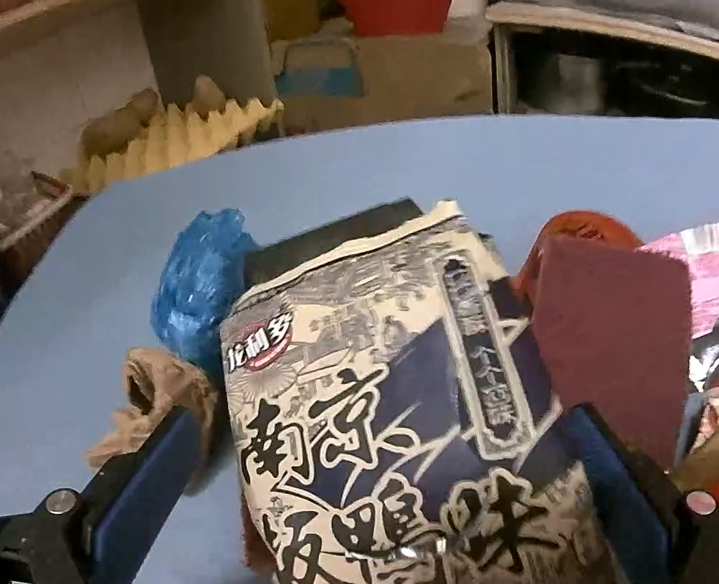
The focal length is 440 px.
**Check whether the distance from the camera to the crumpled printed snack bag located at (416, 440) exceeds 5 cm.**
yes

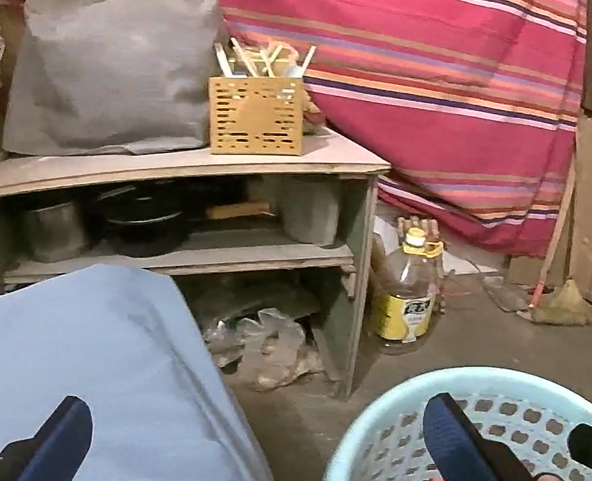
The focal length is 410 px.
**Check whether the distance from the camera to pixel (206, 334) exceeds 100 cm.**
no

